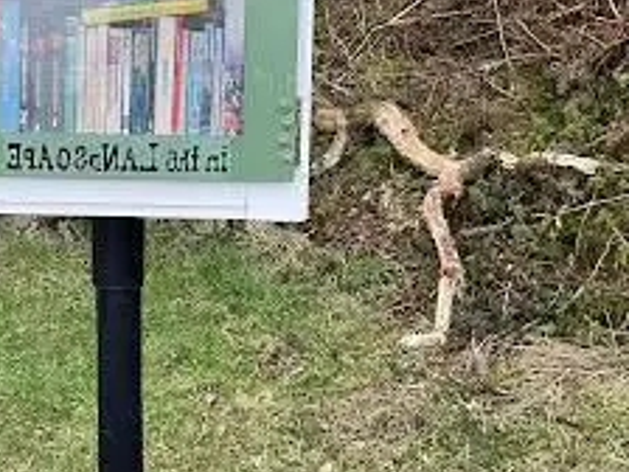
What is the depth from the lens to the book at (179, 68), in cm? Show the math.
Edges: (182, 18), (177, 133)
Real span parallel to the image plane ≈ 18.1 cm
Apparent span = √((182 − 177)² + (133 − 18)²) = 115 px
Focal length ≈ 1370 px
Distance from the camera = focal length × real span / apparent span = 1370 × 18.1 / 115 = 215.6 cm
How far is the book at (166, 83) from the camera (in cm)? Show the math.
Edges: (168, 17), (162, 135)
Real span parallel to the image plane ≈ 18.6 cm
Apparent span = √((168 − 162)² + (135 − 17)²) = 118 px
Distance from the camera = focal length × real span / apparent span = 1370 × 18.6 / 118 = 215.9 cm
